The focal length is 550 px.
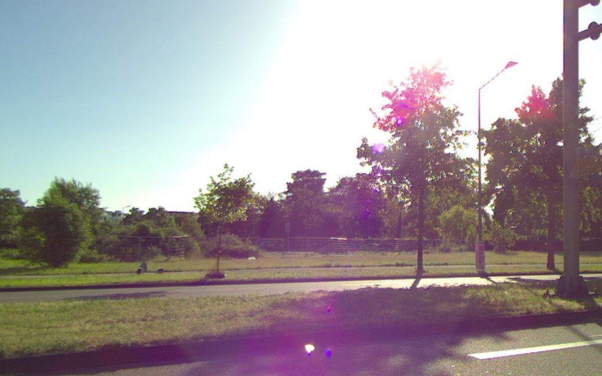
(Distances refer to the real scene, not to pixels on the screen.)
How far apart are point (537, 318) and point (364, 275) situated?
14.9 meters

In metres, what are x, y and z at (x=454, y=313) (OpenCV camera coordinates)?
(2.48, 1.94, 8.60)

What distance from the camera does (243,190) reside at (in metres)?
22.7

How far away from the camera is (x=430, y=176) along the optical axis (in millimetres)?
26847

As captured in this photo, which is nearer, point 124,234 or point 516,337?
point 516,337

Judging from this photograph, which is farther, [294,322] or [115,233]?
[115,233]

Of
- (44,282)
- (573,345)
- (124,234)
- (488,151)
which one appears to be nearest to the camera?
(573,345)

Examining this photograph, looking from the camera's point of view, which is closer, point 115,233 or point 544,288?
point 544,288

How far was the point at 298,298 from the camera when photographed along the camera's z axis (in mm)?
10224

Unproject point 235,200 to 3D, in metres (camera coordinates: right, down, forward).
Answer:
(-2.55, 0.50, 22.41)

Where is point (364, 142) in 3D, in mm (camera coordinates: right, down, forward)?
(3133, -2092, 26612)

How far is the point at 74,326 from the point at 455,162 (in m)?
21.3

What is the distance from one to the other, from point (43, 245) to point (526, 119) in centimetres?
2690

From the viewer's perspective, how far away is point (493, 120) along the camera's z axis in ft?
105

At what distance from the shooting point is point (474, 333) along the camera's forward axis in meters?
7.82

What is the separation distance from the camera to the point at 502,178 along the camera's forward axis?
2953cm

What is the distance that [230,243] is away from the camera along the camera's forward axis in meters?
53.1

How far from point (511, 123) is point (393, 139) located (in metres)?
9.47

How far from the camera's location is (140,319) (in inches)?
312

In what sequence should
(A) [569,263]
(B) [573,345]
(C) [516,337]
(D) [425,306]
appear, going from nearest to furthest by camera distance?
(B) [573,345]
(C) [516,337]
(D) [425,306]
(A) [569,263]

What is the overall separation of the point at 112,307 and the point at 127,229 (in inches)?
1687

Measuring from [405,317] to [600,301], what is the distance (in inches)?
182

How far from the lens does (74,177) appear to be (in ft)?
272
